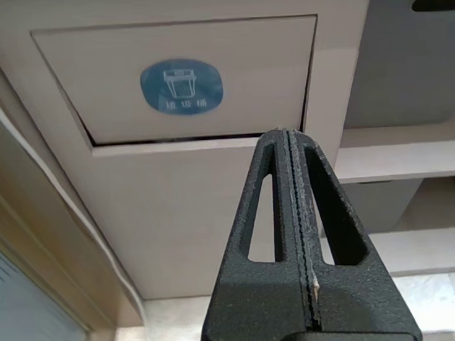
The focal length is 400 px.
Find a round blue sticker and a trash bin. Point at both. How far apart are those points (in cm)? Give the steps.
Round blue sticker: pixel (181, 81), depth ~ 46.6 cm
Trash bin: pixel (442, 2), depth ~ 54.4 cm
Gap across the image ~ 36.5 cm
Depth gap = 54.4 - 46.6 = 7.8 cm
Straight-line distance = sqrt(gap across the image**2 + depth gap**2) = sqrt(36.5**2 + 7.8**2) = 37.3 cm
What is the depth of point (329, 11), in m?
0.41
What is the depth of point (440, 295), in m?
0.97
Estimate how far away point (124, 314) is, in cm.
87.4
